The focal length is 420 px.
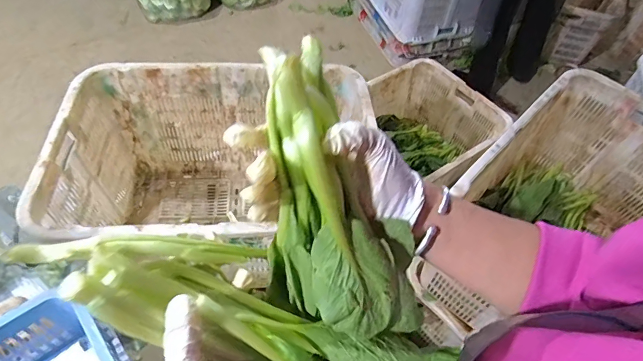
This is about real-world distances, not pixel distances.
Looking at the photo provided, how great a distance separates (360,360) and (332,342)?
0.025 meters

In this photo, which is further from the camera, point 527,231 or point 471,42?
point 471,42

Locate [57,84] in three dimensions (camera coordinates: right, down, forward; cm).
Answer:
(-117.9, -43.1, 186.1)

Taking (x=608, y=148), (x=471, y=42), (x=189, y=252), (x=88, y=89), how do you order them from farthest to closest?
(x=471, y=42) > (x=608, y=148) > (x=88, y=89) > (x=189, y=252)

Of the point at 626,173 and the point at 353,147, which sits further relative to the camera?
the point at 626,173

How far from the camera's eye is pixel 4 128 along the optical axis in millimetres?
1703

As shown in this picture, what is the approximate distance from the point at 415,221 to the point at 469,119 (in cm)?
139.0

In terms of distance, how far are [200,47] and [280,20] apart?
1.521 feet

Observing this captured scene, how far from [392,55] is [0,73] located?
1777mm

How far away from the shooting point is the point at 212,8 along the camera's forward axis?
2370 millimetres

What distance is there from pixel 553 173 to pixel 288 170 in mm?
1190

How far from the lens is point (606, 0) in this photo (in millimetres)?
1953

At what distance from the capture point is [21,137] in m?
1.732

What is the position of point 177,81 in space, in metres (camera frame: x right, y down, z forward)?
(-0.354, -0.244, 1.030)

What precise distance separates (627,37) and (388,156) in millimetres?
2098

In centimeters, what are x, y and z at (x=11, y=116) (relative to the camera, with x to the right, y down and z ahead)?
(-128.8, -26.5, 173.3)

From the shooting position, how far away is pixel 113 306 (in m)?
0.263

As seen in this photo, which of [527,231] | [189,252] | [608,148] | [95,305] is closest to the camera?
[95,305]

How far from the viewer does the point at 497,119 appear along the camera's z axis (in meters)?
1.478

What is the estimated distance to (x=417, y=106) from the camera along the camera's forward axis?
1827 mm

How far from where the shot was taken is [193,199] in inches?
49.98

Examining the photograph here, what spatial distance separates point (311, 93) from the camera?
0.900ft

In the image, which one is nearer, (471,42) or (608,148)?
(608,148)
